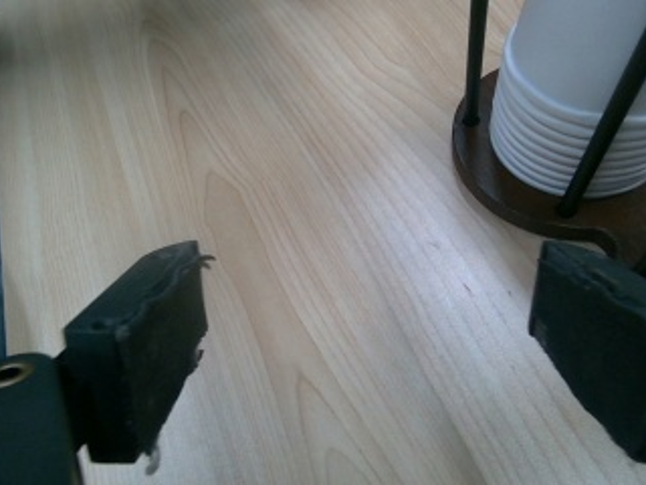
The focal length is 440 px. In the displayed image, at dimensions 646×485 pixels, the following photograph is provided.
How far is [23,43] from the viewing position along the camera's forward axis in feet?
1.182

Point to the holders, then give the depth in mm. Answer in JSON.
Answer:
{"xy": [523, 192], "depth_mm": 191}

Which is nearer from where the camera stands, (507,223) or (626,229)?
(626,229)

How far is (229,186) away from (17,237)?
0.129 meters

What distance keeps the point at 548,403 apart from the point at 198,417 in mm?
138

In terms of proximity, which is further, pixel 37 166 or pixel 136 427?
pixel 37 166

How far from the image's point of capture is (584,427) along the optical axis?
154mm

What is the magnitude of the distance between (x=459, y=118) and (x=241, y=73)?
14.7 cm

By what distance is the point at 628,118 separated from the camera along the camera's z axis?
0.145 meters

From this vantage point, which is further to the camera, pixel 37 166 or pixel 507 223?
pixel 37 166

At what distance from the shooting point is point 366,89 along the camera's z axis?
25.7 centimetres

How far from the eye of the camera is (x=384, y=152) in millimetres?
232

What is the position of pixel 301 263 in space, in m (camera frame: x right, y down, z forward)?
(-0.010, 0.010, 0.209)

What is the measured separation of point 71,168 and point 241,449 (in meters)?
0.205

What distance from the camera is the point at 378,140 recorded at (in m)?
0.237

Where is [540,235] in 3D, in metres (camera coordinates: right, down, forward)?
(0.096, -0.003, 0.192)

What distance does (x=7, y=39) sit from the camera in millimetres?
370

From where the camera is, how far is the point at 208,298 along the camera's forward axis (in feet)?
0.689
